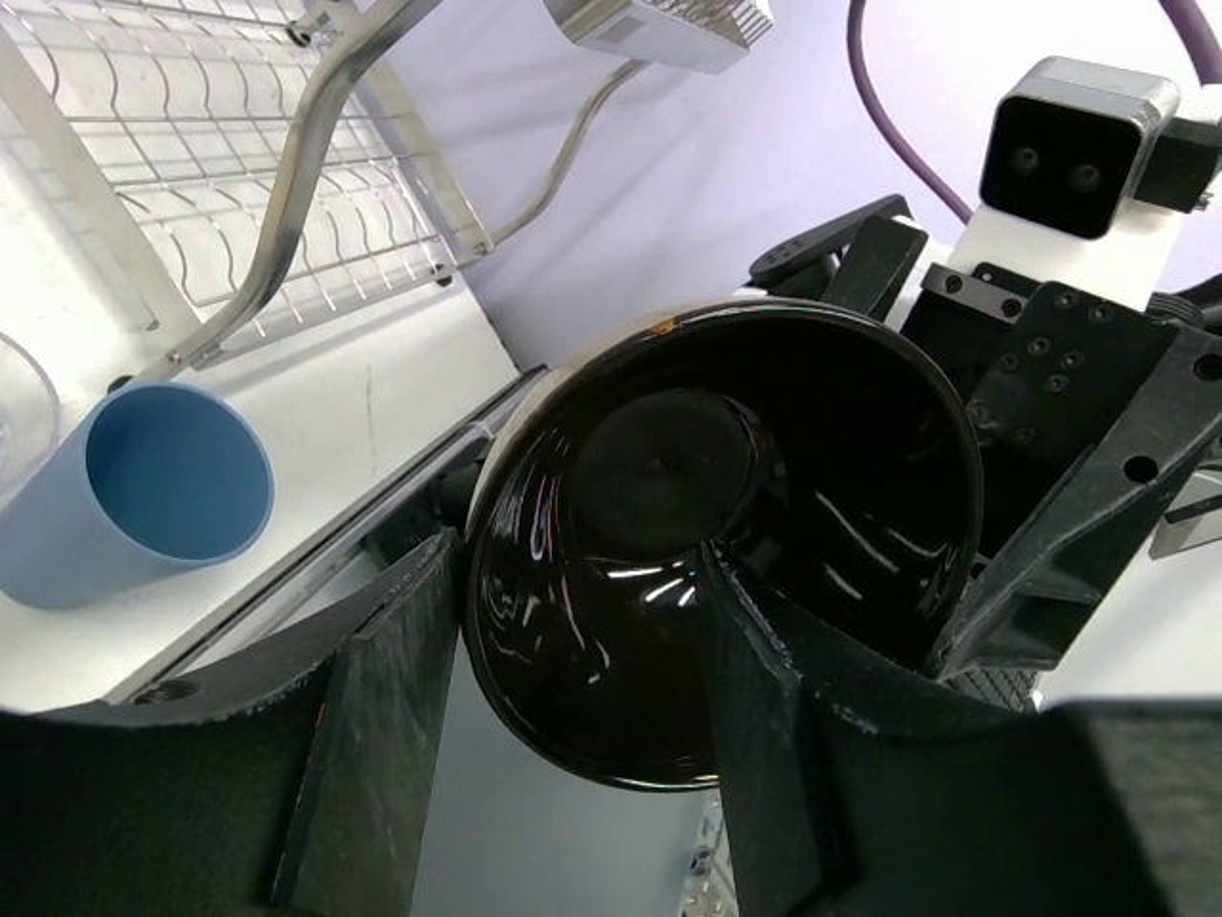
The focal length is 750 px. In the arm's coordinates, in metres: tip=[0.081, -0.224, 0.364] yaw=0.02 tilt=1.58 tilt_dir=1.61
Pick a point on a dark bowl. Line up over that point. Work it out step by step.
Dark bowl: at (783, 430)
Spot straight below the gripper: (496, 583)
Error right in the picture ≈ 0.027 m
Error up in the picture ≈ 0.034 m
Picture right, in the arm's axes = (cos(yaw), sin(yaw)) = (cos(0.02), sin(0.02)) = (1.000, 0.020)
Picture up, in the arm's axes = (-sin(yaw), cos(yaw)) = (-0.020, 1.000)
Move = error right × picture right + error up × picture up = 0.027 × (1.000, 0.020) + 0.034 × (-0.020, 1.000) = (0.026, 0.035) m
Goal = tip + move = (0.081, -0.224) + (0.026, 0.035) = (0.107, -0.189) m
Distance to move = √(0.026² + 0.035²) = 0.044 m
Lined up before moving (within 0.02 m)? 0.044 ≥ 0.02, so no
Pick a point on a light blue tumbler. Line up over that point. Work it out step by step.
Light blue tumbler: at (159, 488)
Spot straight below the gripper: (496, 583)
Error right in the picture ≈ 0.019 m (measured parallel to the ground, though from here the point appears left of the landing spot)
Error up in the picture ≈ 0.158 m
Picture right, in the arm's axes = (cos(yaw), sin(yaw)) = (cos(0.02), sin(0.02)) = (1.000, 0.020)
Picture up, in the arm's axes = (-sin(yaw), cos(yaw)) = (-0.020, 1.000)
Move = error right × picture right + error up × picture up = 0.019 × (1.000, 0.020) + 0.158 × (-0.020, 1.000) = (0.016, 0.158) m
Goal = tip + move = (0.081, -0.224) + (0.016, 0.158) = (0.097, -0.066) m
Distance to move = √(0.016² + 0.158²) = 0.159 m
Lined up before moving (within 0.02 m)? 0.159 ≥ 0.02, so no
